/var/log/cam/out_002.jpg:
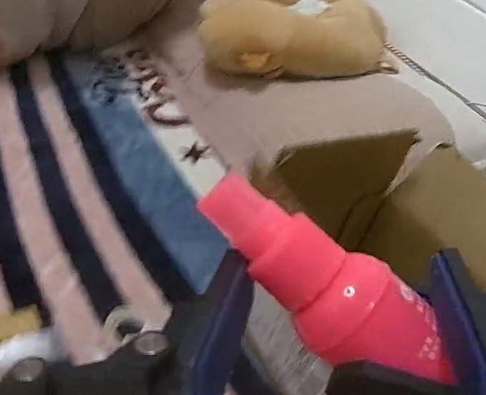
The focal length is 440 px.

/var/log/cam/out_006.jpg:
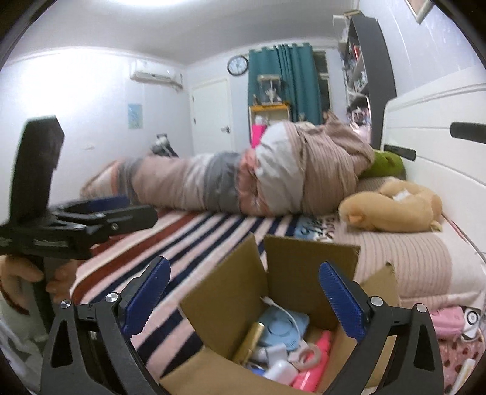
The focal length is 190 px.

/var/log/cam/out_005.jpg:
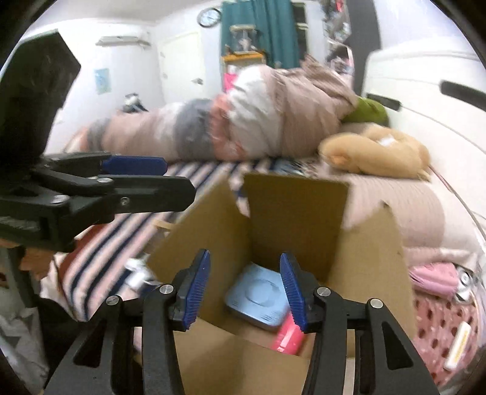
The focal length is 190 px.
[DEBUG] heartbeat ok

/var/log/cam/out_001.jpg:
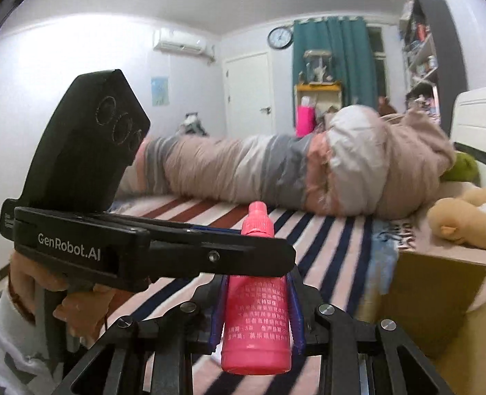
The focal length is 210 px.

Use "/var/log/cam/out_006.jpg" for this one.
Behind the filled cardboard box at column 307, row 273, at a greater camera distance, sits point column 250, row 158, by 479 millimeters.
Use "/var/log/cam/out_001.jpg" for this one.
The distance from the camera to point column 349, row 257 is 440 millimeters.
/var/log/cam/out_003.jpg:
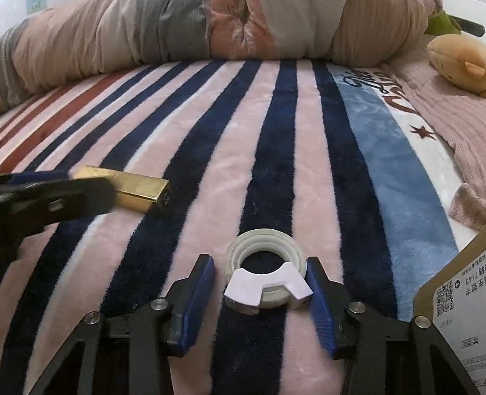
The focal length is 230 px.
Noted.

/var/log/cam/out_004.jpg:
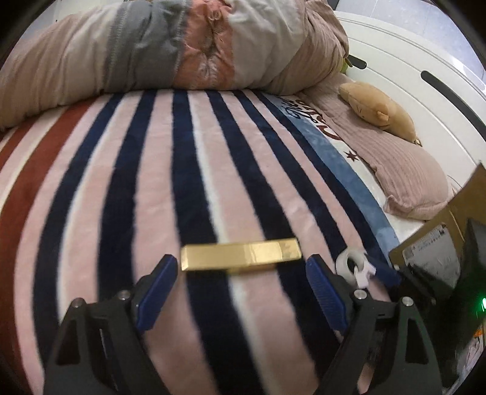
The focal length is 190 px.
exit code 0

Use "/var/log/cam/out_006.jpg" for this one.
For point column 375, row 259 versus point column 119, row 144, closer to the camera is point column 375, row 259.
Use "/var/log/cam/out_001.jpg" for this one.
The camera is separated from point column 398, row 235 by 486 millimeters.
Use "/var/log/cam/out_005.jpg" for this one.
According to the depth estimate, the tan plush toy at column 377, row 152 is 343 millimeters from the camera.
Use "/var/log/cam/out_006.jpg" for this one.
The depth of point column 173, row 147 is 3078 millimeters.
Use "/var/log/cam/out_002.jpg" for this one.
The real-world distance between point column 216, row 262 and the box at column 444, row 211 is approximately 213 millimeters.
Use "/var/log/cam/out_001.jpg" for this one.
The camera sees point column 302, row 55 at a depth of 2425 millimeters.
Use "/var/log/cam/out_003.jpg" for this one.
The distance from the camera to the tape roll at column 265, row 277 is 99 millimeters.
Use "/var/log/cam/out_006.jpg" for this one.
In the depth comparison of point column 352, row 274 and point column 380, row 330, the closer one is point column 380, row 330.
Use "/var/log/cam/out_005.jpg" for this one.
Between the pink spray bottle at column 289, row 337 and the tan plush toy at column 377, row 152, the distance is 420 millimeters.
